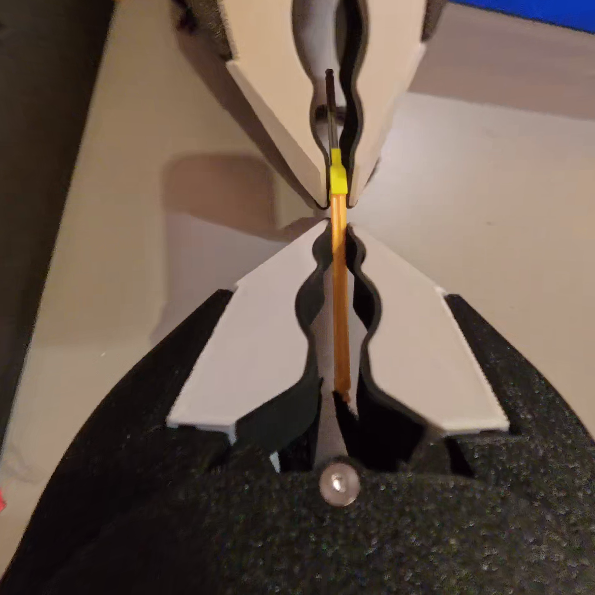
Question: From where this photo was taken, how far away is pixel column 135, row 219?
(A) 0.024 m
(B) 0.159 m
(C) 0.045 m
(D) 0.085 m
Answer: B

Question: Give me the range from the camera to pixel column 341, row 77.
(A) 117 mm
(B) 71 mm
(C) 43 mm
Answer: A

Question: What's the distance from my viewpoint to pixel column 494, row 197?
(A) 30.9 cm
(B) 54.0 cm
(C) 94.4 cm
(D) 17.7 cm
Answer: D

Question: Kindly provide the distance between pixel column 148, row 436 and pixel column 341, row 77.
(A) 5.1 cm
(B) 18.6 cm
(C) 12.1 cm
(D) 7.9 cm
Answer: C

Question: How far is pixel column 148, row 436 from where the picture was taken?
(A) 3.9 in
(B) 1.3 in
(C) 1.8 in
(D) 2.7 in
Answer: D

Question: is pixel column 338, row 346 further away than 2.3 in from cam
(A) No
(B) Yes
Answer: B

